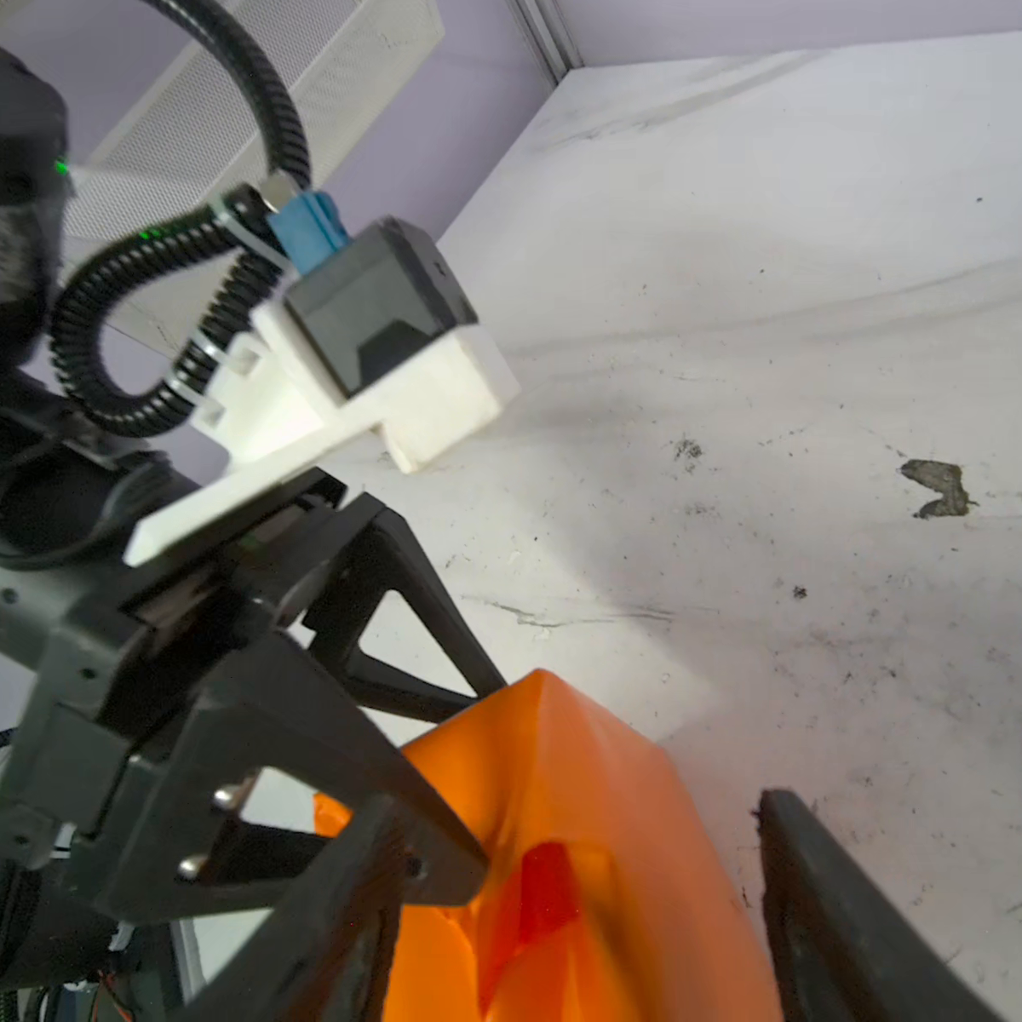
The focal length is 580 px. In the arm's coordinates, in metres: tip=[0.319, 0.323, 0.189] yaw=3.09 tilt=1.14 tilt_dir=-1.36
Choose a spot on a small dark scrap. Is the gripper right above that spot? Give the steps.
Small dark scrap: pixel (931, 473)
Spot straight below the gripper: (787, 874)
Error right in the image ≈ 0.094 m
Error up in the image ≈ 0.139 m
Image right, in the arm's axes = (cos(yaw), sin(yaw)) = (cos(3.09), sin(3.09)) = (-0.999, 0.052)
Image up, in the arm's axes = (-sin(yaw), cos(yaw)) = (-0.052, -0.999)
Move = error right × image right + error up × image up = 0.094 × (-0.999, 0.052) + 0.139 × (-0.052, -0.999) = (-0.101, -0.134) m
New position = tip + move = (0.319, 0.323) + (-0.101, -0.134) = (0.218, 0.189) m
Distance to move = √((-0.101)² + (-0.134)²) = 0.168 m
Lined up (within 0.02 m)? 0.168 ≥ 0.02, so no
